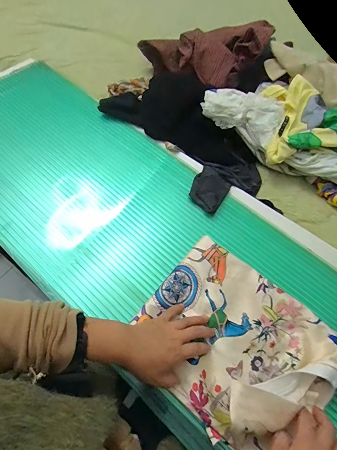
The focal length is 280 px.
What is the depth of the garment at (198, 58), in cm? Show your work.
Endpoints: (138, 48), (275, 30)
True size ≈ 41.7 cm
Size in the image = √((275 - 138)² + (48 - 30)²) = 138 px
Depth = focal length · true size / size in the image = 280 · 41.7 / 138 = 84.6 cm
